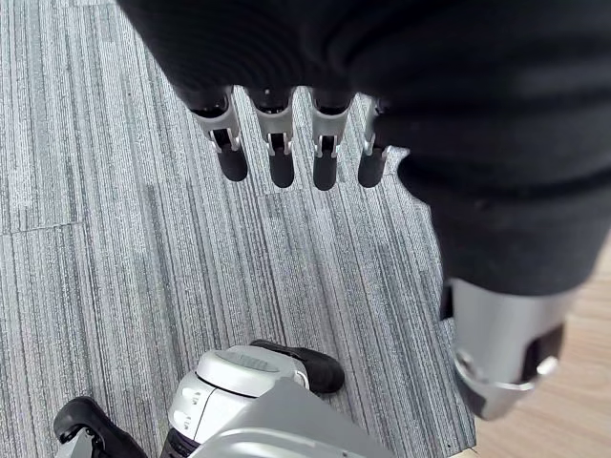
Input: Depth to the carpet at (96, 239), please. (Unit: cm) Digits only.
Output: 52.6
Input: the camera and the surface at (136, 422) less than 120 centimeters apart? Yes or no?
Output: yes
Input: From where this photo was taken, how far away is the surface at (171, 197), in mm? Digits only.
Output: 561
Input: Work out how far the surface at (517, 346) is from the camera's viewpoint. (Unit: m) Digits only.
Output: 0.064
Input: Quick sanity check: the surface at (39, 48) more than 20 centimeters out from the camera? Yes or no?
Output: yes
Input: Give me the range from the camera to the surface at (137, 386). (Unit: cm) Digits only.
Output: 49.8
